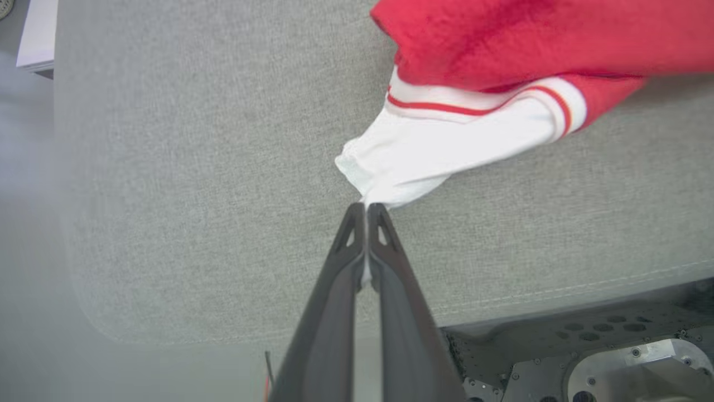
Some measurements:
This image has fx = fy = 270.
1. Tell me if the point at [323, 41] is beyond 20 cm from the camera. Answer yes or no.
No
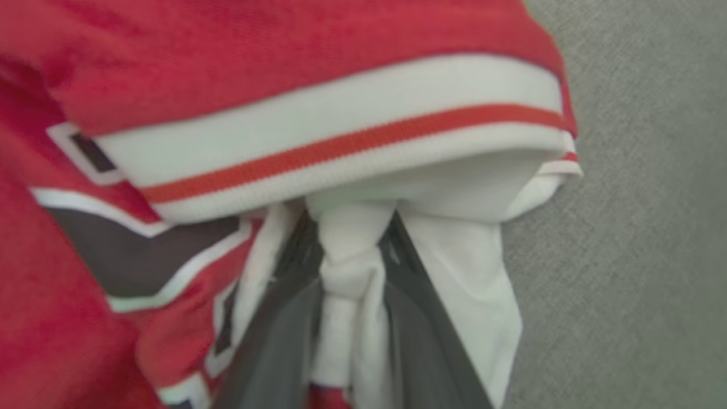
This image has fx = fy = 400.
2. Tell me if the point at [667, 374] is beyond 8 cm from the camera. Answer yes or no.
Yes
